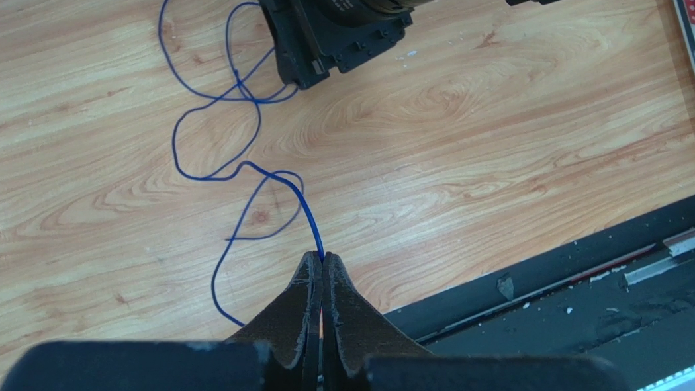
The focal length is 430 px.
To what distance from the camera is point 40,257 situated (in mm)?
328

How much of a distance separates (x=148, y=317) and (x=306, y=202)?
162 mm

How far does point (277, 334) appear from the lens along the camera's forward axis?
0.077 m

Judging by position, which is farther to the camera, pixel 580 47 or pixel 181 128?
pixel 580 47

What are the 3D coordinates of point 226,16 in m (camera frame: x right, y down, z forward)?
(-0.103, -0.152, 0.363)

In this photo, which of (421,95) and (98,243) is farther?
(421,95)

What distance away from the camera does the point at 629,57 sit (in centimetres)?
43.3

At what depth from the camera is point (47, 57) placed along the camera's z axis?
1.099ft

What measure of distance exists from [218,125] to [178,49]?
0.232 ft

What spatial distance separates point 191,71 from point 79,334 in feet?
0.769

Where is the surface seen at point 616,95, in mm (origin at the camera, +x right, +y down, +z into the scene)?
(259, -96, 429)

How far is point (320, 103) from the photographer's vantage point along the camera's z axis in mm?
375

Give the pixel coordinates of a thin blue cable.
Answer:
[307, 216]

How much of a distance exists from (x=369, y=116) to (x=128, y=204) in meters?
0.217

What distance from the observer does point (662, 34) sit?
17.33 inches

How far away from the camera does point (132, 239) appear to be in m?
0.342

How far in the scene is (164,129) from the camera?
0.350 metres
